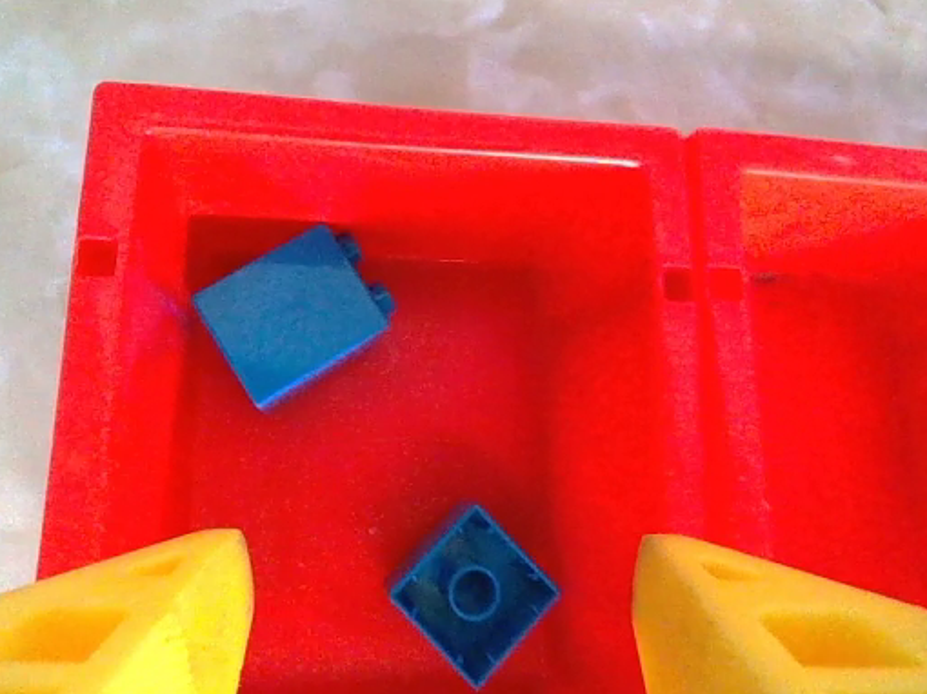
[request] How far is the blue lego located at <475, 593> from the fingertips, broken down into sideways, up-down and forward-back? Use cm. Just the number. Use signs: + is right and down and forward.
[reply] [+0.9, +7.4, +6.3]
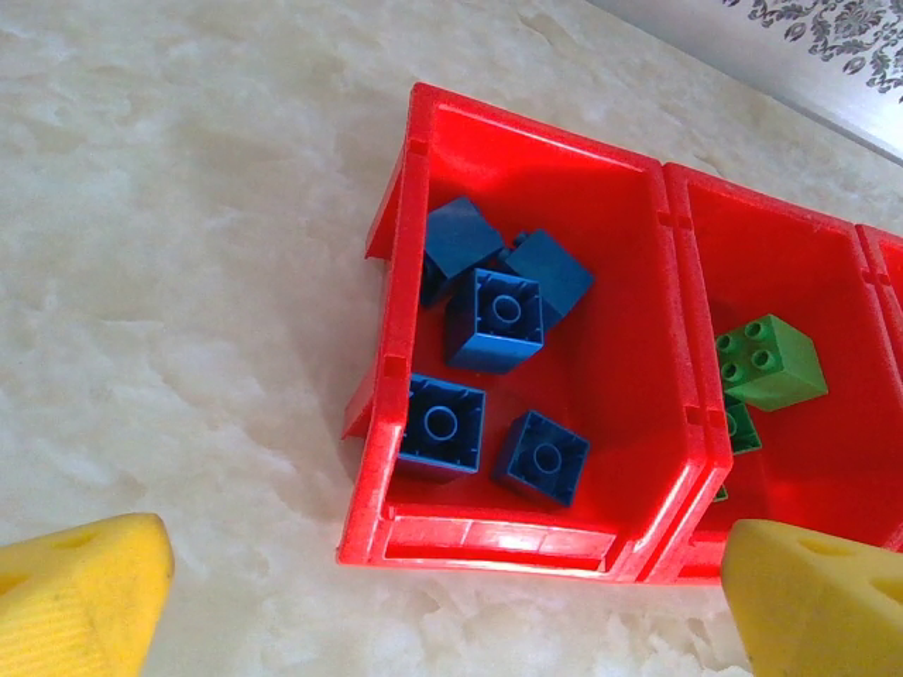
[request] How far is the long translucent red plastic tray located at <694, 254> from the fingertips, broken down into sideways, up-down and forward-back? Use cm. Just the number. Positive means right and down and forward.
[reply] [+10.5, -0.3, +15.9]
